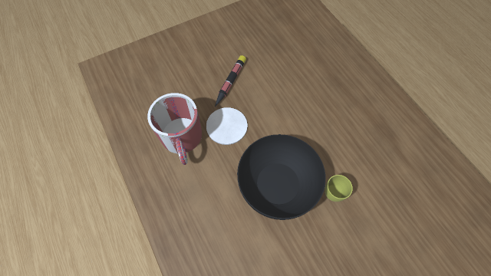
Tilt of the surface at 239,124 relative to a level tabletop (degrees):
0
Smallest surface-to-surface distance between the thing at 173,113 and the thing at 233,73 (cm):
5.1
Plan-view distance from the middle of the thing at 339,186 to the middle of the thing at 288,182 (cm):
11.1
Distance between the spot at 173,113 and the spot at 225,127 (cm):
11.5
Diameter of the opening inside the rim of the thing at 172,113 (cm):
8.3
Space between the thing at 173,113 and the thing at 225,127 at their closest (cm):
1.1
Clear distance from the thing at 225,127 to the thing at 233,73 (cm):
0.8
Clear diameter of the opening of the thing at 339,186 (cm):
4.3
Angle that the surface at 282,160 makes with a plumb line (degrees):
58
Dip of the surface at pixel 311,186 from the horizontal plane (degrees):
46
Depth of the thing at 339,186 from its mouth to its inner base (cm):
4.2
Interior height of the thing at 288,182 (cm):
5.8
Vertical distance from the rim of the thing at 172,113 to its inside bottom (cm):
8.9
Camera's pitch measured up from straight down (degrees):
25
